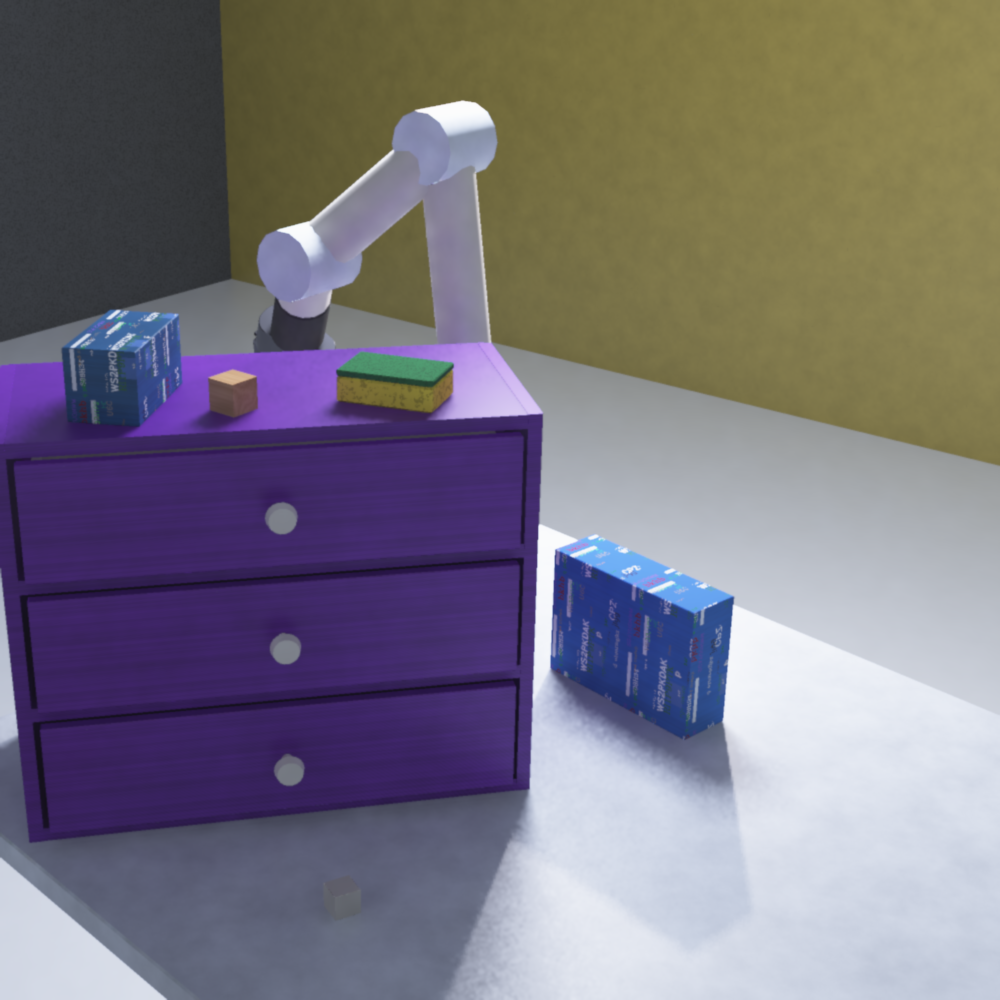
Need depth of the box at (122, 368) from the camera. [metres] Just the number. 1.38
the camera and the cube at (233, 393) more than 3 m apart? nope
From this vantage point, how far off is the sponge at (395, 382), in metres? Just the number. 1.45
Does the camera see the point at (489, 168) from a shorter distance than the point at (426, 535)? nope
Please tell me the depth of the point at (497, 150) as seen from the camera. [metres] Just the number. 5.51
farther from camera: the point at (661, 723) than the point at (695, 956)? yep
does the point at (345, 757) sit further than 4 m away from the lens nope
